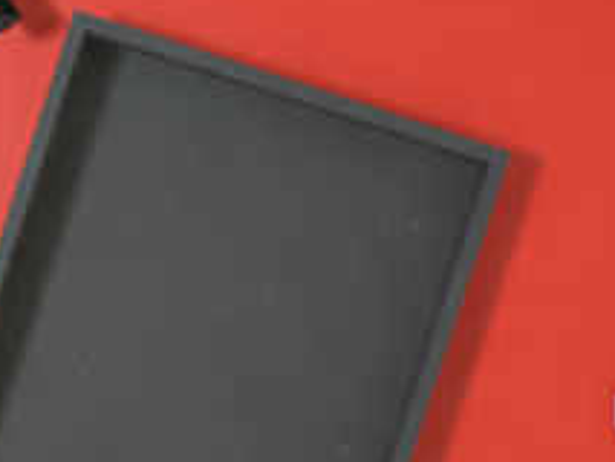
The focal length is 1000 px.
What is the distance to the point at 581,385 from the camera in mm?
483

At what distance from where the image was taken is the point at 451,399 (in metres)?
0.478

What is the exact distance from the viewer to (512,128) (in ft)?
1.571

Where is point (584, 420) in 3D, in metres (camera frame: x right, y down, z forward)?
(0.128, 0.088, 0.484)

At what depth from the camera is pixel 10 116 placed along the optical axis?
45.7cm

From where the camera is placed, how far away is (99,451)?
1.508ft

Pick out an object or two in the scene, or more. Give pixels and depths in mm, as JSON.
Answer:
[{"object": "tray", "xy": [194, 376], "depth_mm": 463}]

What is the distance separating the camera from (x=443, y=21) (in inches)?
18.70

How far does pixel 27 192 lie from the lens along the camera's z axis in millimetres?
434

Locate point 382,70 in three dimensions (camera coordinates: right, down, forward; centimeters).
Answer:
(3.5, -7.5, 47.3)

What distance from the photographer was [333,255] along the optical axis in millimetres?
469
